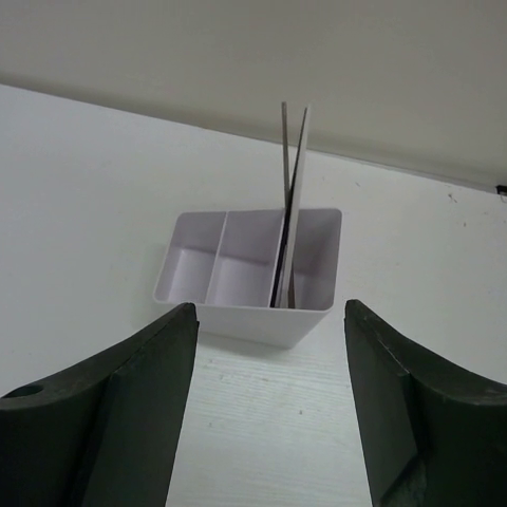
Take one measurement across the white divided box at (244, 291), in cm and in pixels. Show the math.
True size: about 12.3 cm
Endpoints: (241, 338), (251, 210)
Size in pixels = sqrt((251 - 241)^2 + (338 - 210)^2) = 128 px
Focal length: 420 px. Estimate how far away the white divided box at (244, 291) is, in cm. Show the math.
Depth = focal length * true size / size in pixels = 420 * 12.3 / 128 = 40.4 cm
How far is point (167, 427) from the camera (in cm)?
11.1
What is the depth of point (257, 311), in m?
0.33
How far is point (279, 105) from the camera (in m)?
0.51
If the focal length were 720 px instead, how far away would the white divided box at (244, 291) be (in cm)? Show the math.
Depth = focal length * true size / size in pixels = 720 * 12.3 / 128 = 69.2 cm
